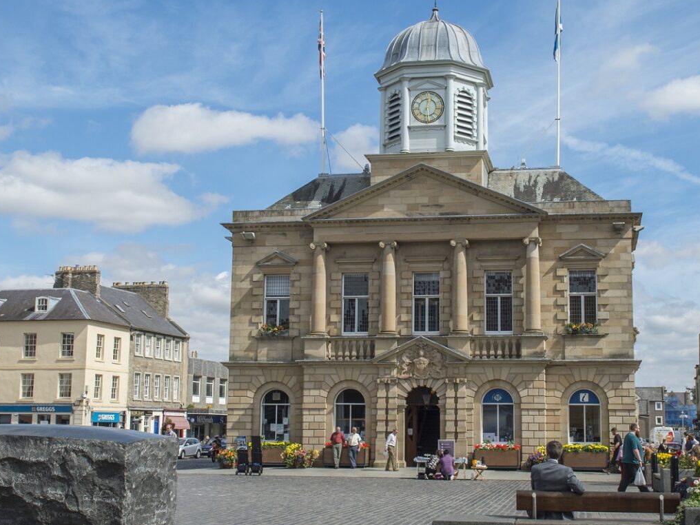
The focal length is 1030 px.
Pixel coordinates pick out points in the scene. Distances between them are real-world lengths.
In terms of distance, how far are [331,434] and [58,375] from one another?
83.5 feet

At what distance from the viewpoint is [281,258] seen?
131 feet

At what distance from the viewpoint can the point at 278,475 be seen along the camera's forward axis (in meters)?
33.8

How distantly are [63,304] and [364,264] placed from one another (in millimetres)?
26680

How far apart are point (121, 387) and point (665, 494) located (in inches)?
2118

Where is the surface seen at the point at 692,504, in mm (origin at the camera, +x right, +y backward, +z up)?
(3837, -11256, -2723)

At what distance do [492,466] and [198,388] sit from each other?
156ft

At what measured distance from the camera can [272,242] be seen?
4048 cm

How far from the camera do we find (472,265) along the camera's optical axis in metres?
38.1

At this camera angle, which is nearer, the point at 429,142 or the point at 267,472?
the point at 267,472

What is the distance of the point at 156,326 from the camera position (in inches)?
2688

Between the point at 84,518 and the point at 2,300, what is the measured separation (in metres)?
52.3

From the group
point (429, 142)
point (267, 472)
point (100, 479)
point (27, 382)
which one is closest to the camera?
point (100, 479)

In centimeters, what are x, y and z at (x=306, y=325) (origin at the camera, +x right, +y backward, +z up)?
(-161, -3943, -240)

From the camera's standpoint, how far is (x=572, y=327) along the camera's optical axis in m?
37.0

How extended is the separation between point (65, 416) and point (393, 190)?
2760cm

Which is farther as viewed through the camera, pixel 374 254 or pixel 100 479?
pixel 374 254

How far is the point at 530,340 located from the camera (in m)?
36.5

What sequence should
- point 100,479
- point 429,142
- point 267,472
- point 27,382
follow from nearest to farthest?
point 100,479 < point 267,472 < point 429,142 < point 27,382

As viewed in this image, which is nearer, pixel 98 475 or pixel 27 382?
pixel 98 475

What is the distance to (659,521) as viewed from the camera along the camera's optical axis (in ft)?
37.6

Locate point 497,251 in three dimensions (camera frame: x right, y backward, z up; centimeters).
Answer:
(547, -3791, 42)

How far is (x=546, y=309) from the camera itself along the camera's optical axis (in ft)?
123
